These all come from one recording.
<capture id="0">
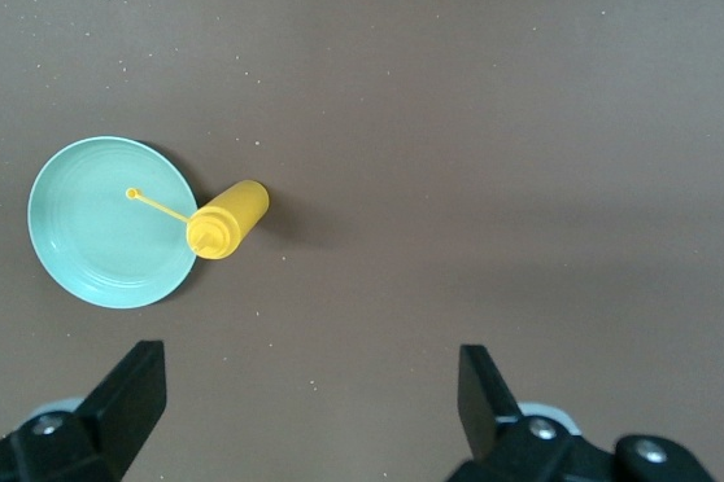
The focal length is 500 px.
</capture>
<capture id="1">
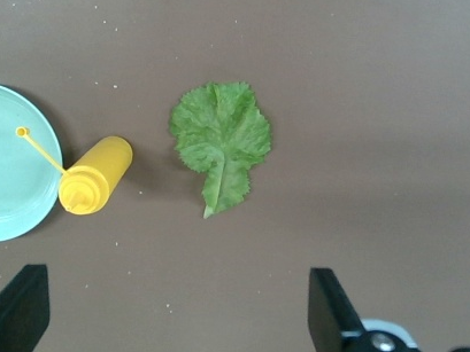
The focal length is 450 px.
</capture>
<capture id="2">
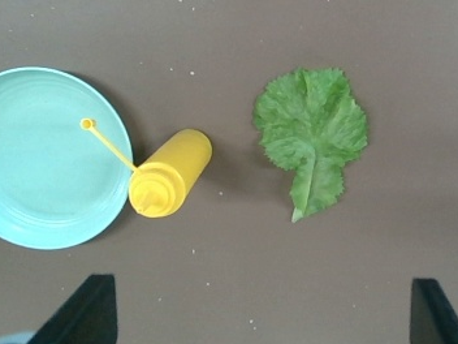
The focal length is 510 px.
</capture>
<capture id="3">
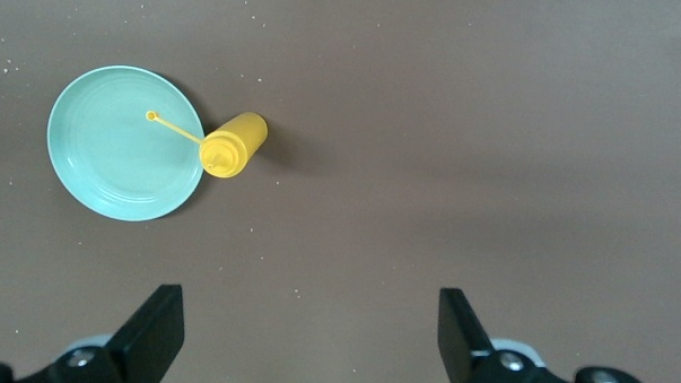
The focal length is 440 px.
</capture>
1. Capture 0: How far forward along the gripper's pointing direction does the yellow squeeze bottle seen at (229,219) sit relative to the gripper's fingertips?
274 mm along the approach axis.
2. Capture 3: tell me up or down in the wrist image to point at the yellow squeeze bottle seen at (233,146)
Up, toward the yellow squeeze bottle seen at (233,146).
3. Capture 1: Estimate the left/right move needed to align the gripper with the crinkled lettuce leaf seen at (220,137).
That's 24 mm right.
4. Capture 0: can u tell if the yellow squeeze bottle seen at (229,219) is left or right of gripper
left
